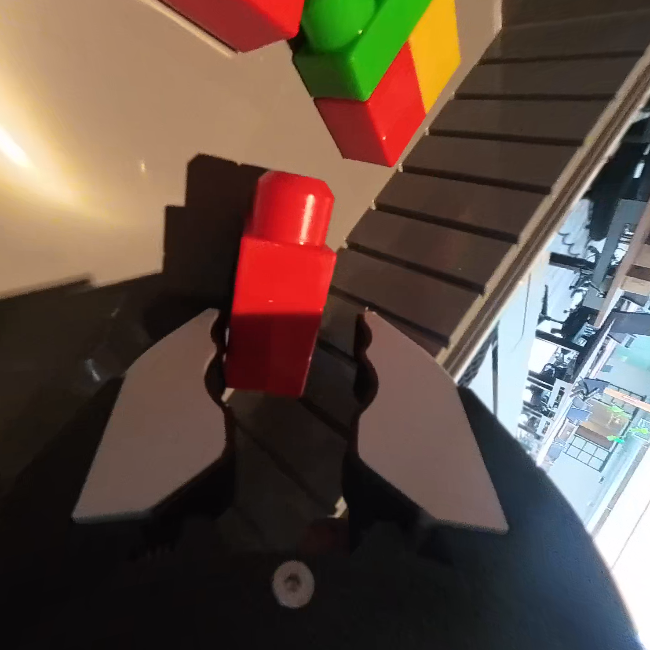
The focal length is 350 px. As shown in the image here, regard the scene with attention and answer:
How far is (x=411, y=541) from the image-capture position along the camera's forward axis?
67 millimetres

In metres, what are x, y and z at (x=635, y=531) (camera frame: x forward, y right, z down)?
(4.990, 4.003, 2.716)

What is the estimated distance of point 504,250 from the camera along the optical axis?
190mm

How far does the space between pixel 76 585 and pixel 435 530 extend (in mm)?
58

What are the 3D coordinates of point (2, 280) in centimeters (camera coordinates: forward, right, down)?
(10.9, -10.8, -1.5)

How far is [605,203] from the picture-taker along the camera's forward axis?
199.9cm

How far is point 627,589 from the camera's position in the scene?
15.844ft

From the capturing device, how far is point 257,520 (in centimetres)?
16.8

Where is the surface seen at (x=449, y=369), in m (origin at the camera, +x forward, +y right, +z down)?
(0.181, 0.059, 0.022)

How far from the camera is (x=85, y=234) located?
0.400 ft

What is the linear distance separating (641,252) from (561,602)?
2.678m

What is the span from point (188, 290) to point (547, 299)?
4.793 m

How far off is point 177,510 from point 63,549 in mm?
18

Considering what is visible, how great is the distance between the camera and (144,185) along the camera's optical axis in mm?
131

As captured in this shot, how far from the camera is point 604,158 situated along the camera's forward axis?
20.6 centimetres

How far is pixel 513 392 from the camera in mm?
1035

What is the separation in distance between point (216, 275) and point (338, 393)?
0.087 metres

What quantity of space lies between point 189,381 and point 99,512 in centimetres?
3.6
